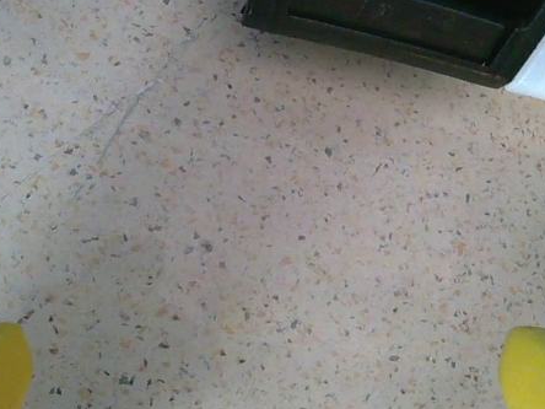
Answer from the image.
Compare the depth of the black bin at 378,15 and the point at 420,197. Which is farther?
The point at 420,197
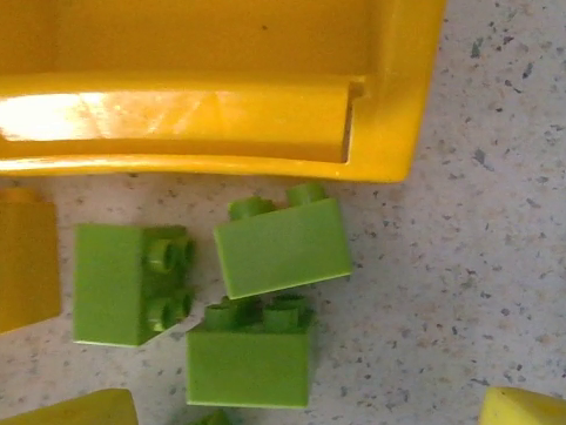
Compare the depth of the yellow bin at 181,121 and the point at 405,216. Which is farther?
The point at 405,216
